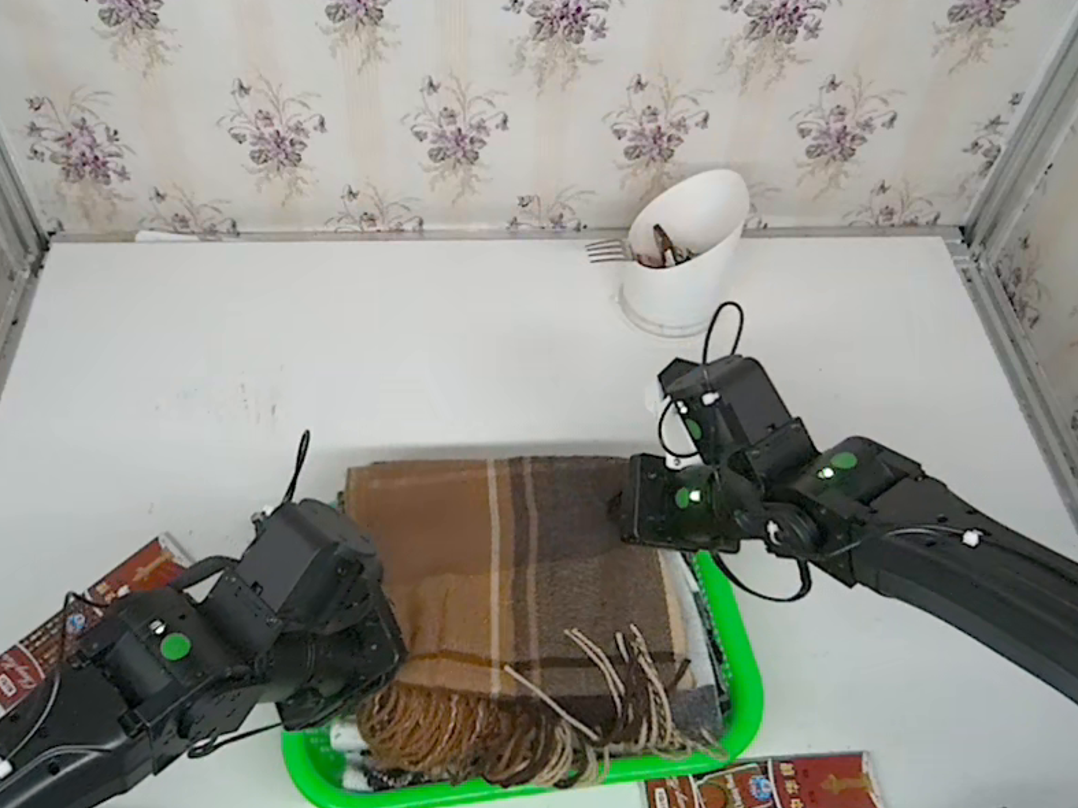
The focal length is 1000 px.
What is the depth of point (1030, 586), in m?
0.51
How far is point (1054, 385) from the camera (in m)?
1.15
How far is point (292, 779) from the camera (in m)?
0.74
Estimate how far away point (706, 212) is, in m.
1.10
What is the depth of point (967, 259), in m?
1.26
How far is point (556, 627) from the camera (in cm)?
79.0
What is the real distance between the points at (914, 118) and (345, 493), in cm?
79.2
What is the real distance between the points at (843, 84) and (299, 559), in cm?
86.5
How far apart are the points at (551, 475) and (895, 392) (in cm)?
46.0
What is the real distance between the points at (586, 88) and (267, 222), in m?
0.43
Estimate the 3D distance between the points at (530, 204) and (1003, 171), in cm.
56.8
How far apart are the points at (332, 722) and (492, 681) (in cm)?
13.2
